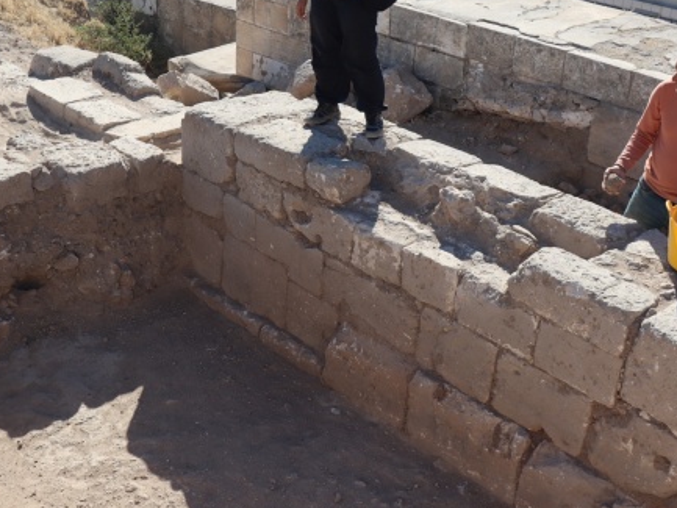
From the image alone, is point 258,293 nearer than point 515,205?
No

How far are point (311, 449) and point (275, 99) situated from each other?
2.41 metres

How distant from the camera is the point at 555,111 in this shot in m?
7.36

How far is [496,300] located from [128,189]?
9.13ft

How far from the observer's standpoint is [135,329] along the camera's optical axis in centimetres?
629

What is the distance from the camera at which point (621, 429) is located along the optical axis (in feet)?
14.7

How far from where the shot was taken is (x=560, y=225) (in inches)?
198

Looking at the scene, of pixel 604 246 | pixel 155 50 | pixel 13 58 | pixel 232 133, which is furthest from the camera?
pixel 155 50

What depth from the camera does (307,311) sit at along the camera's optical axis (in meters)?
5.88

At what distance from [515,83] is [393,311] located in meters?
3.01

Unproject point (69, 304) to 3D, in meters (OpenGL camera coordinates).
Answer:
(-1.77, -0.33, -6.27)

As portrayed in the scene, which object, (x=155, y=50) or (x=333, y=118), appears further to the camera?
(x=155, y=50)

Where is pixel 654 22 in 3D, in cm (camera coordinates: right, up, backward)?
(254, 187, -792)

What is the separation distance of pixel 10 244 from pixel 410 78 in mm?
3693

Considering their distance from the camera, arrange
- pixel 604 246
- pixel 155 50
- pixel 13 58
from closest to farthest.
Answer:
1. pixel 604 246
2. pixel 13 58
3. pixel 155 50

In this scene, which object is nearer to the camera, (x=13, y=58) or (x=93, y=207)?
(x=93, y=207)

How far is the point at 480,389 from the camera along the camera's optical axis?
199 inches

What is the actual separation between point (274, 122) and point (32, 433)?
2363 millimetres

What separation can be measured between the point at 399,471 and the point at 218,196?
2.17 meters

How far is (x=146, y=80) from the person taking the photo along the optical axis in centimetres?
827

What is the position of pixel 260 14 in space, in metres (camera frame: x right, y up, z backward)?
(-0.75, 2.30, -9.17)

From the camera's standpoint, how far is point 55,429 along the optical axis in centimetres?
535

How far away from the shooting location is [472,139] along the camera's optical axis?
799 centimetres
